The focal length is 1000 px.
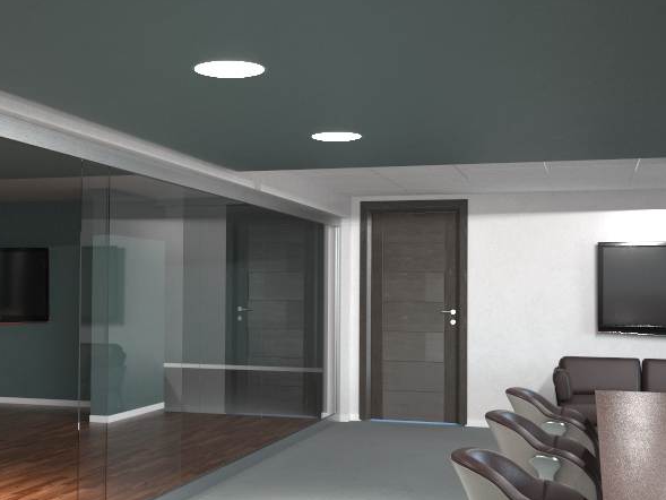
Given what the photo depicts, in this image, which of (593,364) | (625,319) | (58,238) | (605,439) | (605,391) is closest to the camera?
(605,439)

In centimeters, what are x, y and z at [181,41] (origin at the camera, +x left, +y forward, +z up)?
(48, 313, 65)

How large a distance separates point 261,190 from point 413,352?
3.24 metres

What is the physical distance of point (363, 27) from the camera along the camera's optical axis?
118 inches

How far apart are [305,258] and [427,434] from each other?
6.28ft

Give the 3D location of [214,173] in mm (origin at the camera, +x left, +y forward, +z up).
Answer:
(740, 6215, 476)

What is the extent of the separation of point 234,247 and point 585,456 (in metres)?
3.20

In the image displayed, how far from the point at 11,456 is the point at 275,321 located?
2.23m

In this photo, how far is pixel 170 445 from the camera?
574 centimetres

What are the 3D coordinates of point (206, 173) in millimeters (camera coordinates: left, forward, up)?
(774, 6093, 467)

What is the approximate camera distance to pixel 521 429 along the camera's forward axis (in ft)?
13.2

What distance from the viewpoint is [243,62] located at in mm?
3420

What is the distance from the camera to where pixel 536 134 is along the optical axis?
198 inches

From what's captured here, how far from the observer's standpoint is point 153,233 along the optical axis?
553 cm

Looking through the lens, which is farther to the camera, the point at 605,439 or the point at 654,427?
the point at 654,427

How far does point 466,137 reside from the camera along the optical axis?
5.12m

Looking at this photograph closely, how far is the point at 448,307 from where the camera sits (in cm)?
971

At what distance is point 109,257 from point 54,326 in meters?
6.03

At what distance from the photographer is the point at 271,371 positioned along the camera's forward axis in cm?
766

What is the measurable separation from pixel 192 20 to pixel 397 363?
721 cm

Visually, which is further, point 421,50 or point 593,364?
point 593,364

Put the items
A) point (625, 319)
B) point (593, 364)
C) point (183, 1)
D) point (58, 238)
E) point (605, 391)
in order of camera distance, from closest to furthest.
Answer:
point (183, 1) → point (605, 391) → point (593, 364) → point (625, 319) → point (58, 238)
